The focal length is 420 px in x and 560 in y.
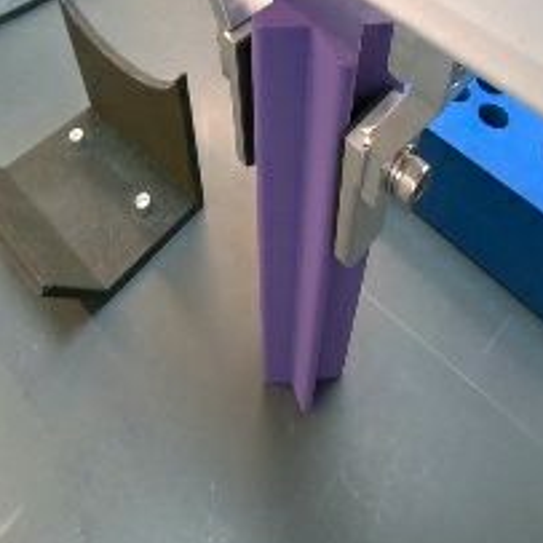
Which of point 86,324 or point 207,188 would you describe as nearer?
point 86,324

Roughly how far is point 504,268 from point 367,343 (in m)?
0.09

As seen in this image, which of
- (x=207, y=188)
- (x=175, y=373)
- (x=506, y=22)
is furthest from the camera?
(x=207, y=188)

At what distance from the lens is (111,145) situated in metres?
0.30

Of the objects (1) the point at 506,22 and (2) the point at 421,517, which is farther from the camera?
(2) the point at 421,517

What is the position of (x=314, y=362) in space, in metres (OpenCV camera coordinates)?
(0.019, 0.030, 0.185)

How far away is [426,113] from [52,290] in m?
0.19

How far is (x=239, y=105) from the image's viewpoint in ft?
0.46

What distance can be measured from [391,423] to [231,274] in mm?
112

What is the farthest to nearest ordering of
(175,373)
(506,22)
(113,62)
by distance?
(113,62), (175,373), (506,22)

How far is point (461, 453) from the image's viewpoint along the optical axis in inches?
7.99

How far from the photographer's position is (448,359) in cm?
22.6

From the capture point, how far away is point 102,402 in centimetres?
21.8

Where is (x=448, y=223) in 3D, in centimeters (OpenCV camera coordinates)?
(11.2, -2.3, 25.9)

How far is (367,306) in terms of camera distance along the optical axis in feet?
0.80

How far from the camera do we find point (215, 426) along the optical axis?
0.21 metres

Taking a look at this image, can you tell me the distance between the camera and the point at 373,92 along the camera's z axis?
121mm

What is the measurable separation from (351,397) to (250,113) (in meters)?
0.13

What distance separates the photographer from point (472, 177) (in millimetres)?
232

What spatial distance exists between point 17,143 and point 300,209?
10.36 inches

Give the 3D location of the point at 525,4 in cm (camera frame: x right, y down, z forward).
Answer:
(3.8, -3.0, 6.1)

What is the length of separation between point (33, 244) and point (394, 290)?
20.6cm

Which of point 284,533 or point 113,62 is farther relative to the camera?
point 113,62
